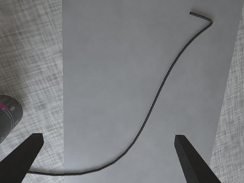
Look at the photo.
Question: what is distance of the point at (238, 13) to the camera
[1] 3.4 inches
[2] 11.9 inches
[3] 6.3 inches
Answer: [2]

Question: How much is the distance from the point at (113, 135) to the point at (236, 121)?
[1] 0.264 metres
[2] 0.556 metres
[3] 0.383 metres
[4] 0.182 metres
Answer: [1]

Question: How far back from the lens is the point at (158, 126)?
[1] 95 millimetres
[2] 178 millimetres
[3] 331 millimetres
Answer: [3]

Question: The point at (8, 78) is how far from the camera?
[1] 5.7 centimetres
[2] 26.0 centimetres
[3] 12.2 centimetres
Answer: [2]

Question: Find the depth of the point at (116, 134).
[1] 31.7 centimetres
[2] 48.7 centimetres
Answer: [1]

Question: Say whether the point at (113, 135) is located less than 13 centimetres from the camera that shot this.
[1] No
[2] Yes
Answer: [1]

